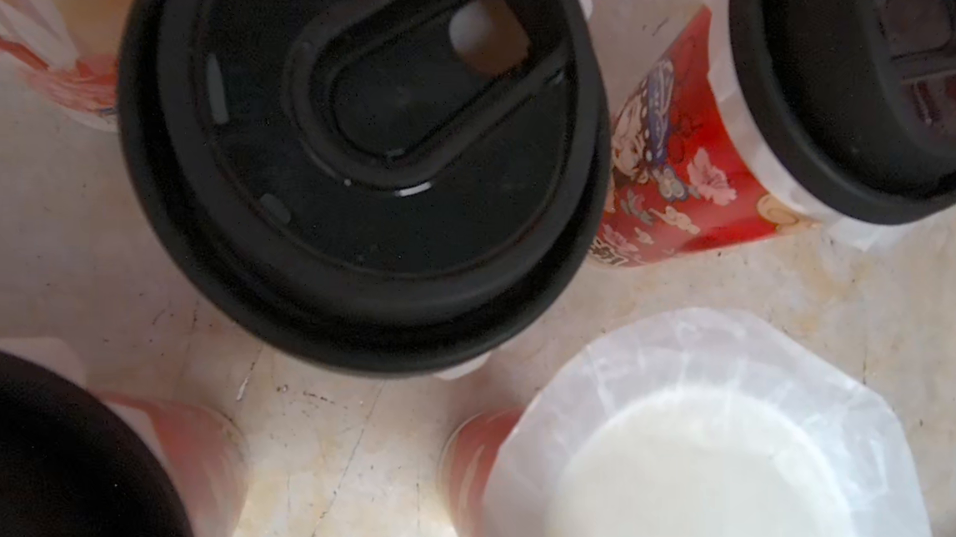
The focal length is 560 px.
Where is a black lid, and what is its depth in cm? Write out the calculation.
Position in the image: (374, 188)
Endpoints: (121, 117), (605, 117)
Span in the image = 605 - 121 = 484 px
Real span: about 8.0 cm
Depth = focal length * real span / span in the image = 560 * 8.0 / 484 = 9.3 cm
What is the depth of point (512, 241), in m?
0.10
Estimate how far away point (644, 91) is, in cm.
19.9
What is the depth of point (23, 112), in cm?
23.2
